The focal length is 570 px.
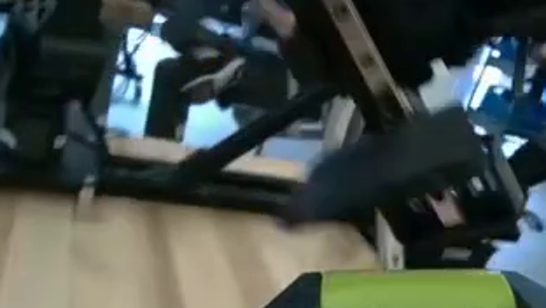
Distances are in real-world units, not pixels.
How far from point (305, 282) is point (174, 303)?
1.292 ft

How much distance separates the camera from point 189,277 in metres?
0.512

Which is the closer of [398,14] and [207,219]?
[398,14]

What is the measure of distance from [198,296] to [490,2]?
366mm

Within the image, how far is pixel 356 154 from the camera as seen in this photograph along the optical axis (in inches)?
7.41

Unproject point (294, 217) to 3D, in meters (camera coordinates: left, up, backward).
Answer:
(-0.007, -0.018, -0.161)

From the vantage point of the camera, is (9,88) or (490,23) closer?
(490,23)

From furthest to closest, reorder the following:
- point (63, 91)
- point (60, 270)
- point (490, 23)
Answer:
point (63, 91) > point (60, 270) > point (490, 23)

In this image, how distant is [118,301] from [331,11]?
33.1cm

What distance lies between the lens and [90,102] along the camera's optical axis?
0.598m

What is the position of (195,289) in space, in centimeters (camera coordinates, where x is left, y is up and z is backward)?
(6.5, -11.7, -49.5)

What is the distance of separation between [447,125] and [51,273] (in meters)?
0.376

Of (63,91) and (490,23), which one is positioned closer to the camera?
(490,23)

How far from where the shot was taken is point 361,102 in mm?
221

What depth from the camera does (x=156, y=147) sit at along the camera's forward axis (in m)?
0.764

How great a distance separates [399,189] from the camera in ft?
0.614

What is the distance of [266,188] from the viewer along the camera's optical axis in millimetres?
700

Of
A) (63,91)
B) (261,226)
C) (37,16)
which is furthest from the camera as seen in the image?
(261,226)

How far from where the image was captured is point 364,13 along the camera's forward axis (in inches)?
8.10

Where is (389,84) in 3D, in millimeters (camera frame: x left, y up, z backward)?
(-43, 25, -207)

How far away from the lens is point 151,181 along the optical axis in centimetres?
62.5

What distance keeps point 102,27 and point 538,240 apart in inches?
125.61

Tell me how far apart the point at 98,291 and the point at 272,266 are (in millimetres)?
166
